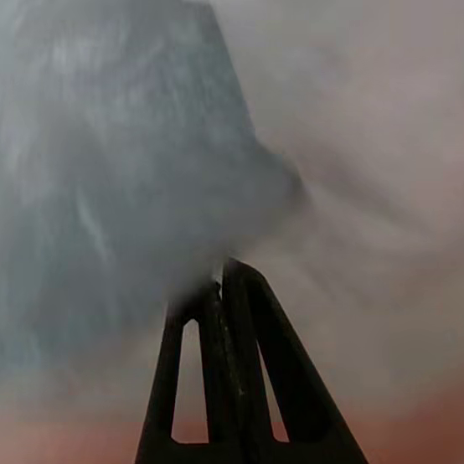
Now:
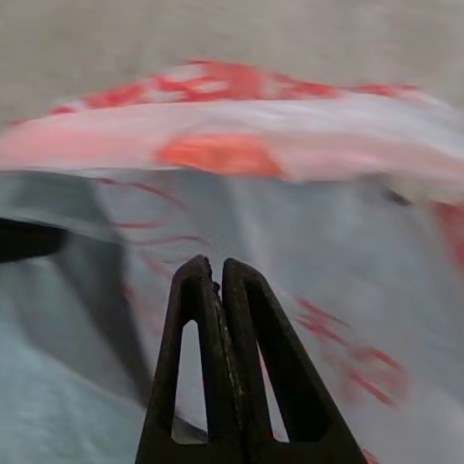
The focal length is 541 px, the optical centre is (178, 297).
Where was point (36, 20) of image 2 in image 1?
out of view
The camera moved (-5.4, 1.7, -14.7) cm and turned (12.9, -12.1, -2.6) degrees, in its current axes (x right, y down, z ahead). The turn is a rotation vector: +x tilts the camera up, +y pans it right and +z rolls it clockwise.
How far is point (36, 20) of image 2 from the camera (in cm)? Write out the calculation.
Match in image 1: out of view, so can't triangulate
Estimated depth ~ 57.7 cm
